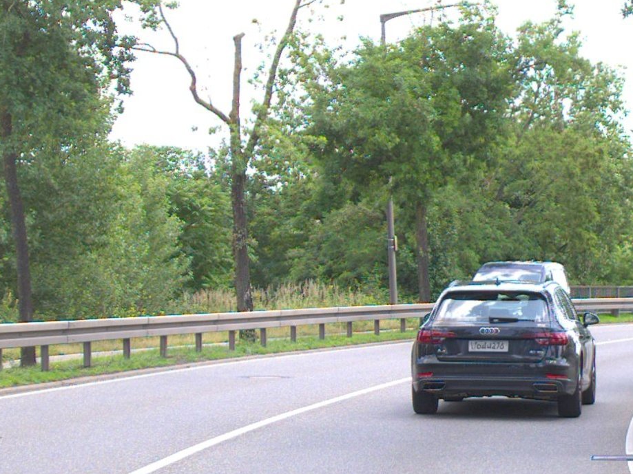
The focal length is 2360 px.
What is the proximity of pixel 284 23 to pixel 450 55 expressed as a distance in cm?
1369

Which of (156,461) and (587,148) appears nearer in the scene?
(156,461)

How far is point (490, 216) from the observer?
70.6 m

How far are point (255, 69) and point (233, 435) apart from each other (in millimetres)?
25571

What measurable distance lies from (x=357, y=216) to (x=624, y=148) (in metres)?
8.97

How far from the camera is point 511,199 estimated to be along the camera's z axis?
7295 cm

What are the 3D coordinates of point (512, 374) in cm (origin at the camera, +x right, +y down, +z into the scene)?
(195, 136, 2339)

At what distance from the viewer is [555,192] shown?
236ft

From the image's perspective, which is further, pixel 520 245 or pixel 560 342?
pixel 520 245

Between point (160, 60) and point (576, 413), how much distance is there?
45.9 ft

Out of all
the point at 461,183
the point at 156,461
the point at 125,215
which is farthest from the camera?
the point at 461,183

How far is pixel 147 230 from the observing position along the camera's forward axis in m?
54.2

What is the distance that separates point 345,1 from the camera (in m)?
45.7

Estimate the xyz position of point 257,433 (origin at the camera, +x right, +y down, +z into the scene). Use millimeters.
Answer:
(-542, 1792, 21679)

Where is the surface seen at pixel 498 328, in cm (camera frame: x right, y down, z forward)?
(181, 91, 2351)

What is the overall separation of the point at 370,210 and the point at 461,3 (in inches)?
541

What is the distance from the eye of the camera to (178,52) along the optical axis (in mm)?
44307

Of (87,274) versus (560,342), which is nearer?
(560,342)

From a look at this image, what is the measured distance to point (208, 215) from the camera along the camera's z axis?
64.1 m

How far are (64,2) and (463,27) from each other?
2468 centimetres

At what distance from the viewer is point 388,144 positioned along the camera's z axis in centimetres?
5505

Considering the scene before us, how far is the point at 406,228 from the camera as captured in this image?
68.3 meters

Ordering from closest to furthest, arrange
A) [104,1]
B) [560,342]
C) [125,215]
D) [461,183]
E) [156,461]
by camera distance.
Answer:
[156,461] < [560,342] < [104,1] < [125,215] < [461,183]
